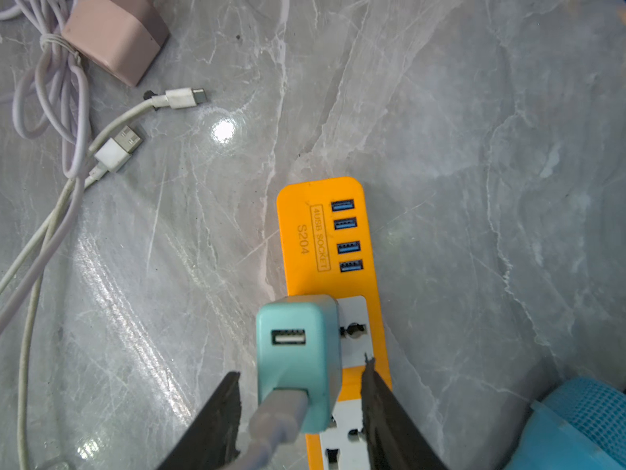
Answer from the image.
For a vector drawn from the blue cylinder seen at (597, 429) to the teal adapter seen at (298, 344) in image coordinates, does its horizontal component point left or right?
1. left
2. right
1
Pushing the blue cylinder seen at (597, 429) from its left side in the image, would it travel toward the edge or the middle of the photo?
1. the middle
2. the edge
2
Sorting the blue cylinder seen at (597, 429) and the orange power strip seen at (300, 248) by pixel row counted from the top, largest first, which ends up first in the list: the orange power strip seen at (300, 248) or the blue cylinder seen at (597, 429)?
1. the blue cylinder
2. the orange power strip
1
